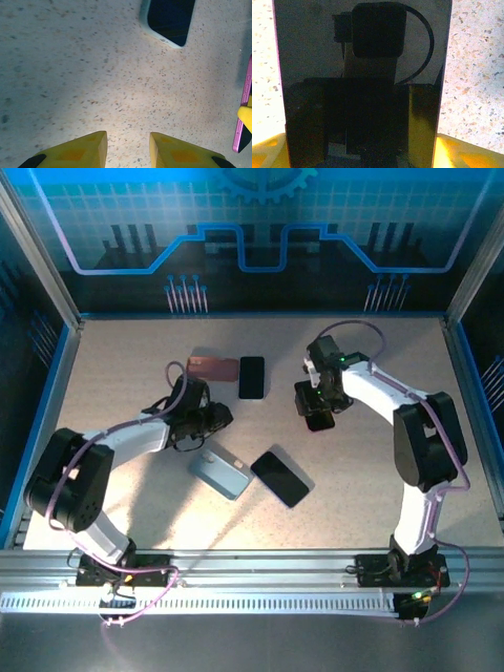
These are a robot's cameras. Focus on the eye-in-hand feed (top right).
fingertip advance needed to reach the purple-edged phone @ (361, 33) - 1.1 cm
